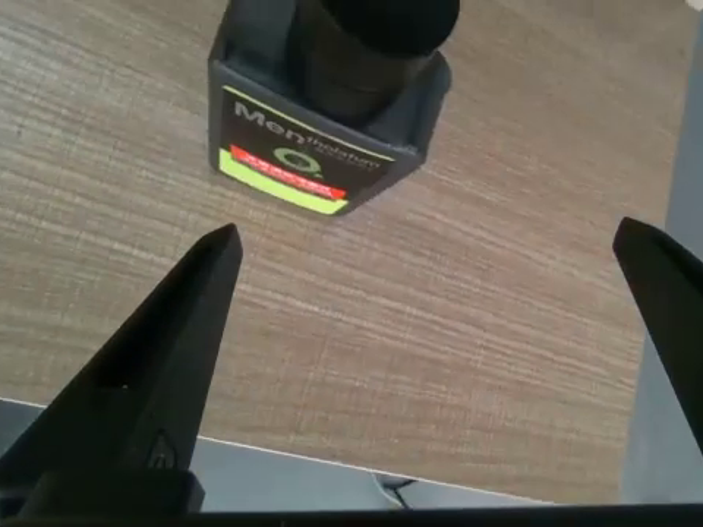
Question: Identify the one closer to the camera: the spot at column 390, row 259 or the spot at column 602, row 309.
Answer: the spot at column 390, row 259

Question: The spot at column 390, row 259 to the spot at column 28, row 163, how far in m?
Answer: 0.152 m

Question: What's the 3D distance the spot at column 636, row 53 to the spot at column 479, row 442 in m?
Answer: 0.257 m

Question: Which is the more distant of the spot at column 103, row 224 and the spot at column 479, row 442?
Answer: the spot at column 479, row 442

Question: What's the straight distance from the spot at column 602, row 311 over to the spot at column 103, row 224 in m?
Answer: 0.258 m

Question: What's the depth of the spot at column 28, row 163 in this frame in m?
Answer: 0.191 m

Question: What's the depth of the spot at column 602, row 311 in this frame in m?
Answer: 0.267 m

